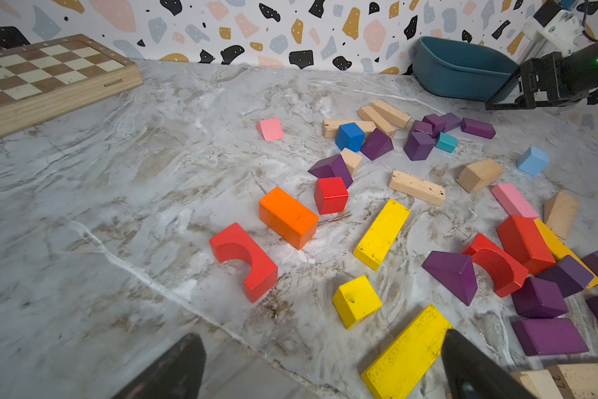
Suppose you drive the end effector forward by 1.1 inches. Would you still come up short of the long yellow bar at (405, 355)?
yes

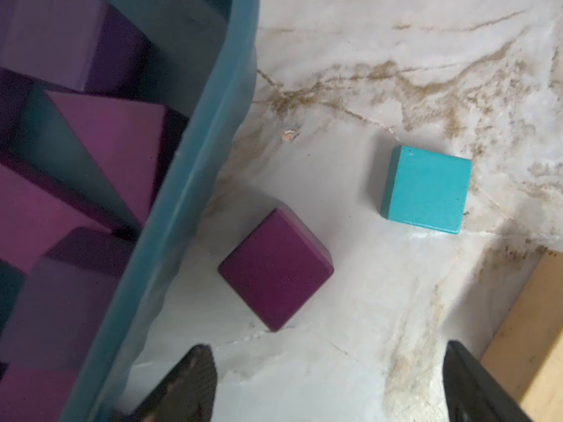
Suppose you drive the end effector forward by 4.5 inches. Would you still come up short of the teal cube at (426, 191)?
no

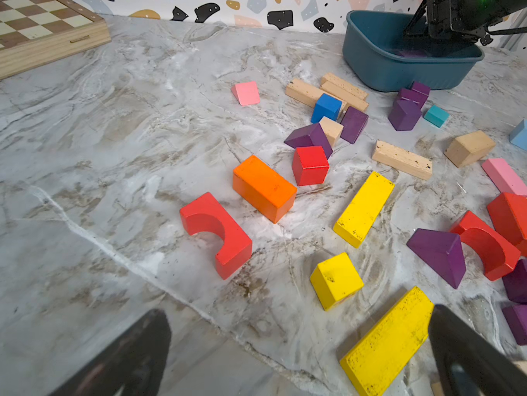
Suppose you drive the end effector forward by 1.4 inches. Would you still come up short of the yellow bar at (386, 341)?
yes

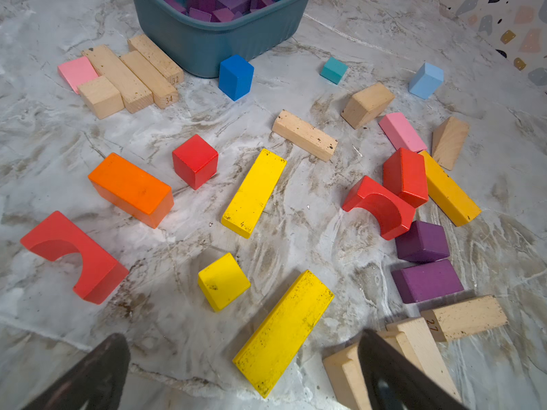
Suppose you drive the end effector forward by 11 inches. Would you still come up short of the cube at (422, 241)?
no

